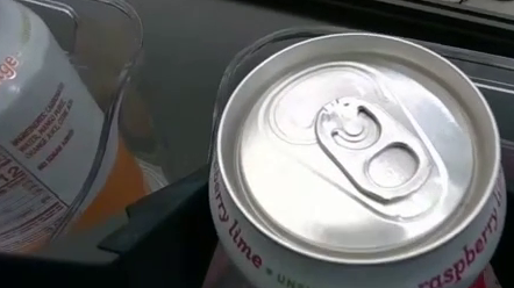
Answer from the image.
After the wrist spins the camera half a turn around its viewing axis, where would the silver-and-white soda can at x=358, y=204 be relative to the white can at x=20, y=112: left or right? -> Left
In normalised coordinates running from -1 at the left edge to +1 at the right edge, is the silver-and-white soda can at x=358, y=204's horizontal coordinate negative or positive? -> Positive
